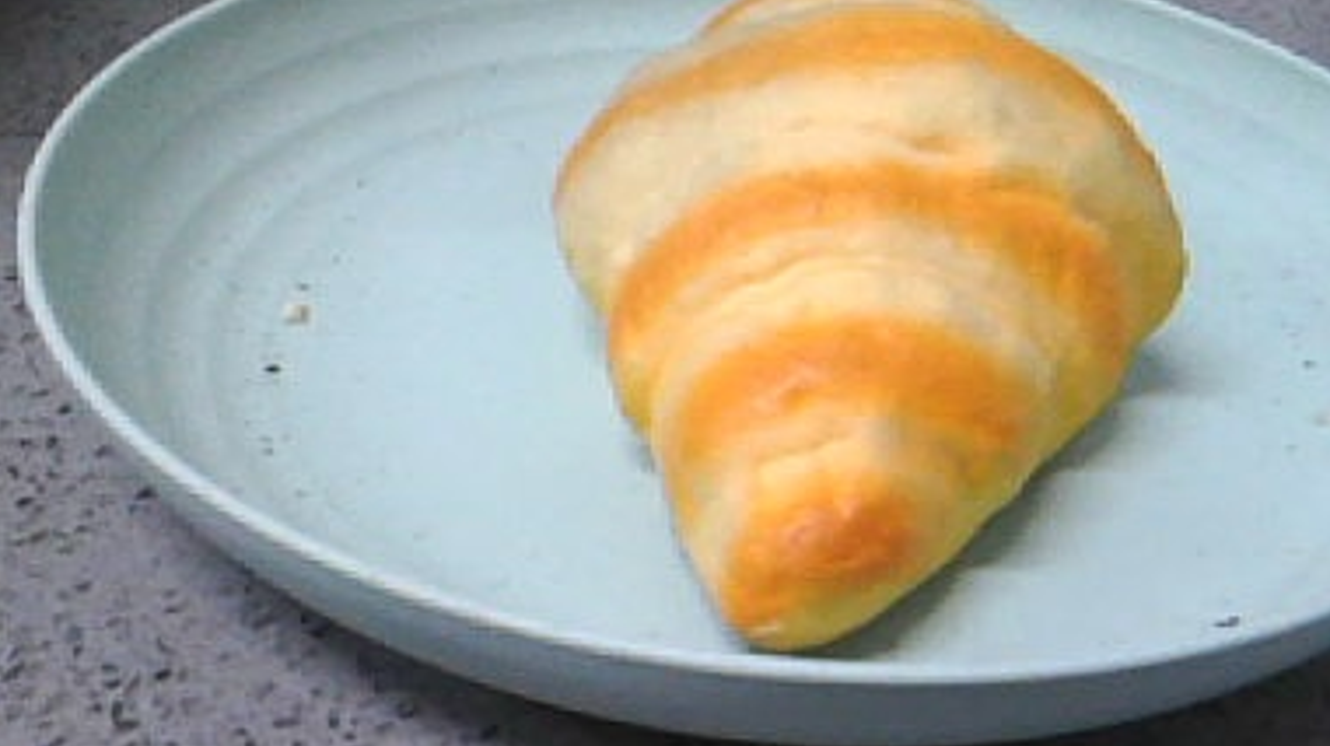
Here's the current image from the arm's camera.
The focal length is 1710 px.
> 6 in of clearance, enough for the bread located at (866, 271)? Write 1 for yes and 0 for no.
1
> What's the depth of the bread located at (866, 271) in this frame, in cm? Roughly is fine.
20 cm
